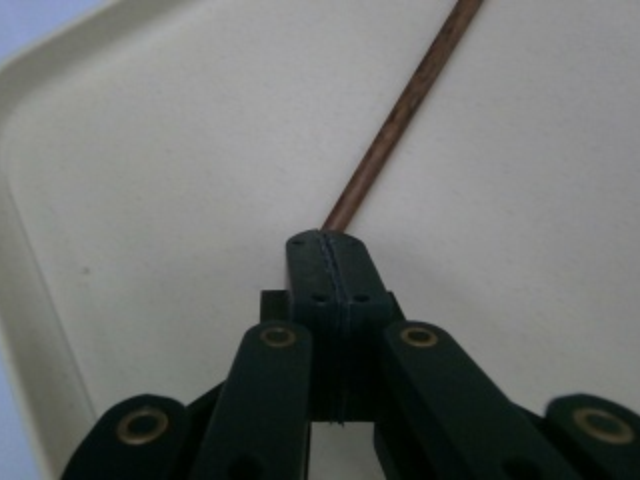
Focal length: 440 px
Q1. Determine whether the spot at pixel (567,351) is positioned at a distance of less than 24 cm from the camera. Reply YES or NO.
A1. YES

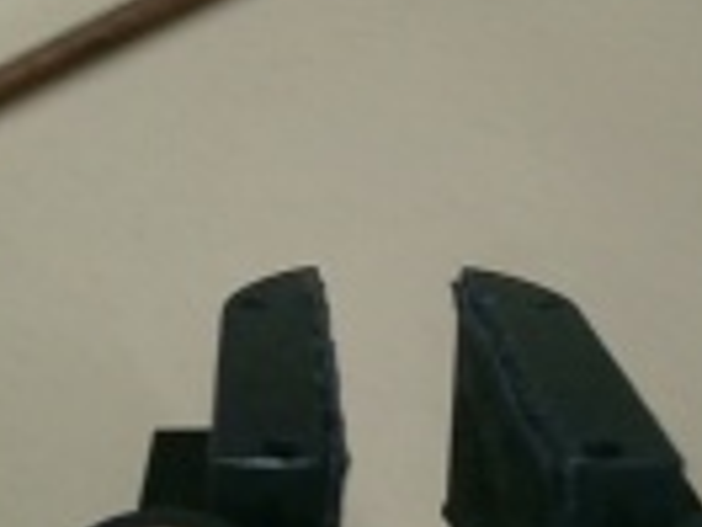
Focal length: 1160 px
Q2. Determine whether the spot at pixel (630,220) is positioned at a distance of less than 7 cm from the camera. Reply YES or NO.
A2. NO

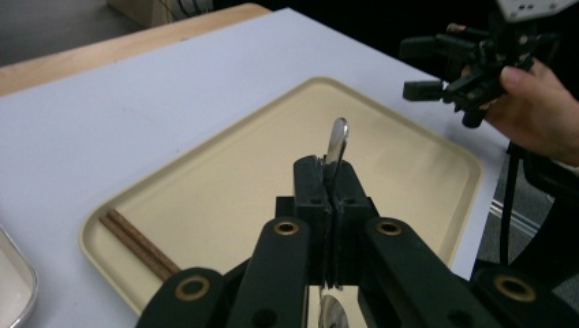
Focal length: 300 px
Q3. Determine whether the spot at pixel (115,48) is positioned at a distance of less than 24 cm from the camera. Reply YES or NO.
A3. NO

